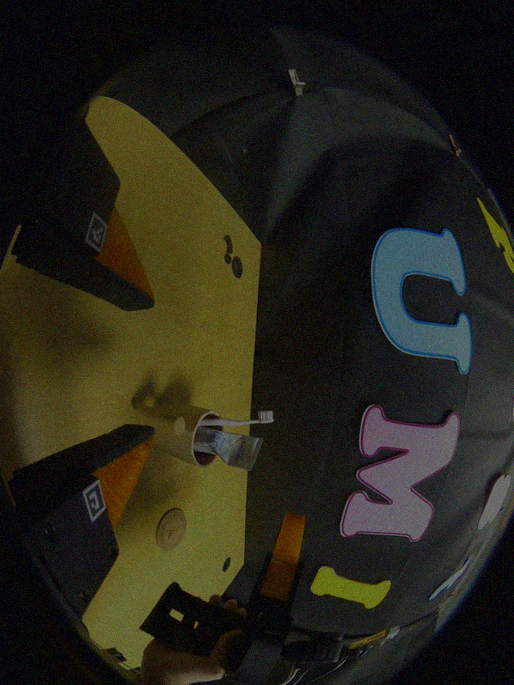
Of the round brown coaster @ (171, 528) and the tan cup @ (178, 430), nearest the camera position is the tan cup.
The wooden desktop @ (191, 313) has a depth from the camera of 36.0 cm.
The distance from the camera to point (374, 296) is 41.1 cm.
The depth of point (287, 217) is 53.7 cm.
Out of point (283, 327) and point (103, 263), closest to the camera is point (103, 263).
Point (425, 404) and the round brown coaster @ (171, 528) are 59.3 cm apart.
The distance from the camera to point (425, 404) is 33.8 cm.
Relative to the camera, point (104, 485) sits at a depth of 6.8 cm.
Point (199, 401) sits 38.2 cm from the camera.
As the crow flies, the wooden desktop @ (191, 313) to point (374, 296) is 39.4 cm.
